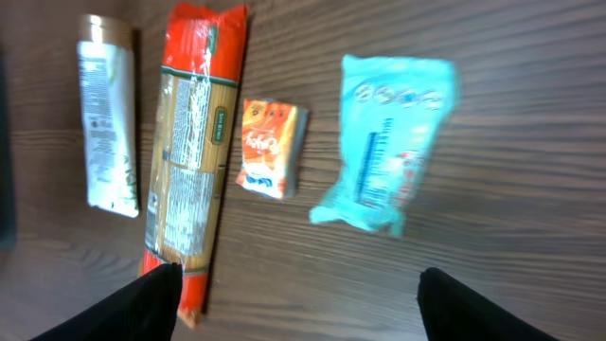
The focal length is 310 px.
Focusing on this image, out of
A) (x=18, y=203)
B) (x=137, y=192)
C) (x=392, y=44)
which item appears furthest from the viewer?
(x=18, y=203)

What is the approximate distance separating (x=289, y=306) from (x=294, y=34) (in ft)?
0.790

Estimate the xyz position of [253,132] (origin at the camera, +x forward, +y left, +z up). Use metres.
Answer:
(0.245, 0.037, 0.029)

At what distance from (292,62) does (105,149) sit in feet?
0.766

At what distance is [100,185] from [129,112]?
0.318 ft

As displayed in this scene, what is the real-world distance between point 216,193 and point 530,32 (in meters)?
0.267

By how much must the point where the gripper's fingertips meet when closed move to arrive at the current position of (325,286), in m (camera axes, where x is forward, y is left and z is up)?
(0.170, -0.022, -0.066)

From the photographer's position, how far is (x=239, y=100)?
0.288 metres

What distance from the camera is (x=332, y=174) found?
0.831 ft

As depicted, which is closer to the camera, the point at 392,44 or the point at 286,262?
the point at 392,44

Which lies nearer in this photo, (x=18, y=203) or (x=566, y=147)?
(x=566, y=147)

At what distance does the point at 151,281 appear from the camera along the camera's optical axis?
7.9 cm

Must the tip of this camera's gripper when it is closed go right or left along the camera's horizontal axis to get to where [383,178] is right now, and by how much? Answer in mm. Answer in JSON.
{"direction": "right", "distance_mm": 55}

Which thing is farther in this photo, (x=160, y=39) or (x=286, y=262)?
(x=160, y=39)

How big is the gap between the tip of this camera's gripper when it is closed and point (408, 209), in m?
0.157

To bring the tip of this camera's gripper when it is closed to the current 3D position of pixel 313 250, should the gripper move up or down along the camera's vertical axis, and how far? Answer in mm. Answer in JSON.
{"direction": "down", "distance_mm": 36}

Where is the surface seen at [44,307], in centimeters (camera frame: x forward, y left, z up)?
(48.5, 40.6, -22.0)

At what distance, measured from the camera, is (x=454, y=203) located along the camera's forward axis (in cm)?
21.5

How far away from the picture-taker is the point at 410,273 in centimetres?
23.2

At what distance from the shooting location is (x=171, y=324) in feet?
0.300

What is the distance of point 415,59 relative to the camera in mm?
215

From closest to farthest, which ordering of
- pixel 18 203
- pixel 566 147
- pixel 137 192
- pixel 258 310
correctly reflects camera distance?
pixel 566 147, pixel 258 310, pixel 137 192, pixel 18 203

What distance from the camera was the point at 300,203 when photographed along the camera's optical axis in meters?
0.268

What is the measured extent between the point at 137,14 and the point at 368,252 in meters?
0.348

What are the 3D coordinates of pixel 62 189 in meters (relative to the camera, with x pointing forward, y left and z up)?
(0.435, 0.340, -0.030)

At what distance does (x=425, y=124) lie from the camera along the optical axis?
195 millimetres

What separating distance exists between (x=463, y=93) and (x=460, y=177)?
0.058 m
